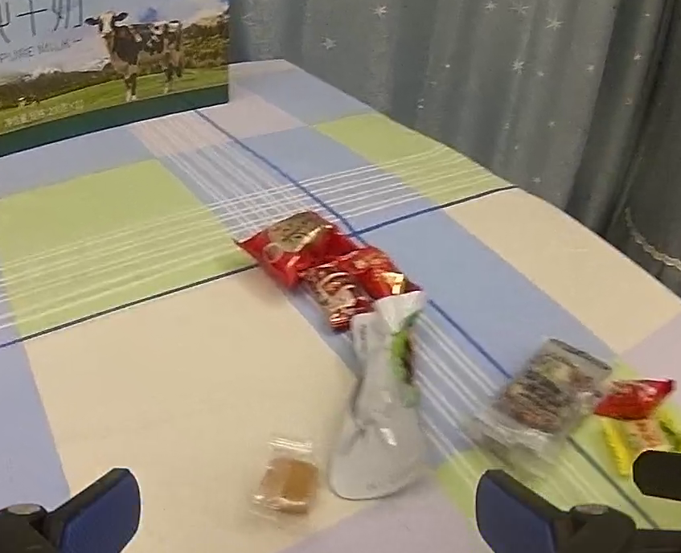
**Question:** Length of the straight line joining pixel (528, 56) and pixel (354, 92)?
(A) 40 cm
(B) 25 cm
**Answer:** (A) 40 cm

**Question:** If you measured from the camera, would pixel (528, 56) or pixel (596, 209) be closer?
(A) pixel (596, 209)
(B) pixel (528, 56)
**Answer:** (B) pixel (528, 56)

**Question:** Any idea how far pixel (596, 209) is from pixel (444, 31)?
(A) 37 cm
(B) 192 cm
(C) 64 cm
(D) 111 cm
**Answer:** (C) 64 cm

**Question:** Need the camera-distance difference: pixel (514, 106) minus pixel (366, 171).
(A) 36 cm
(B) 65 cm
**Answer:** (B) 65 cm

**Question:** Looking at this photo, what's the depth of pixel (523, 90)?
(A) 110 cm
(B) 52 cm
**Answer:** (A) 110 cm

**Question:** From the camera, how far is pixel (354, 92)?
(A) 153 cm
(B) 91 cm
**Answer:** (B) 91 cm

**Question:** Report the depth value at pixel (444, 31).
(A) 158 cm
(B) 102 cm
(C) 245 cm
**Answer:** (B) 102 cm

